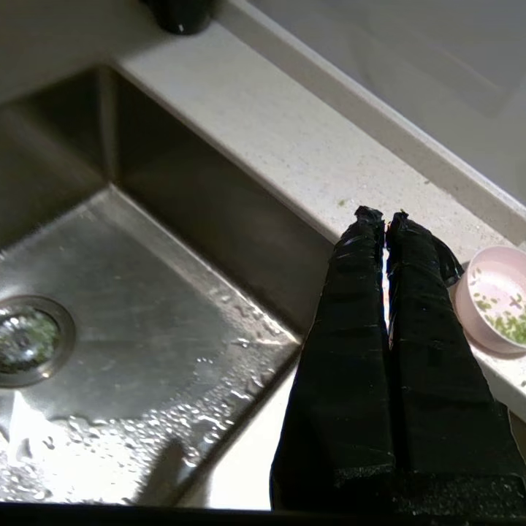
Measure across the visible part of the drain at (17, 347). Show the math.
Physical span ≈ 11.4 cm
Endpoints: (17, 296), (17, 386)
Apparent span = 386 − 296 = 90 px
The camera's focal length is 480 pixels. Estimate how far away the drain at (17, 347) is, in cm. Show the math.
Distance = focal length × physical span ÷ apparent span = 480 × 11.4 ÷ 90 = 60.8 cm
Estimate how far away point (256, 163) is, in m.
0.541
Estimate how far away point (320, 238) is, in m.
0.547
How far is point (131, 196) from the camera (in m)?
0.706
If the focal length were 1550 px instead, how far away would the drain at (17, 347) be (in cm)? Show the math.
Distance = focal length × physical span ÷ apparent span = 1550 × 11.4 ÷ 90 = 196.3 cm
